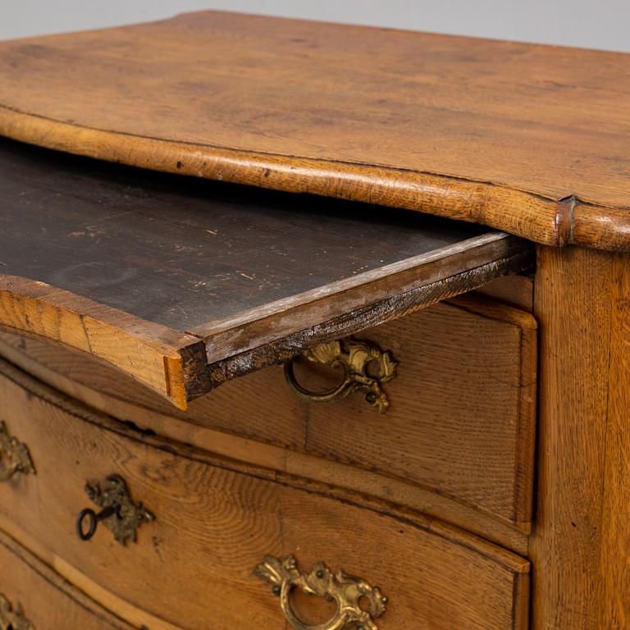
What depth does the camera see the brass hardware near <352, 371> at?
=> Roughly 134 cm
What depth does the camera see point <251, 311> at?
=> Roughly 111 cm
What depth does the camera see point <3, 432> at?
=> Roughly 169 cm
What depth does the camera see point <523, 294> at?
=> Roughly 126 cm
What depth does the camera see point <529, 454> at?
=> Roughly 130 cm
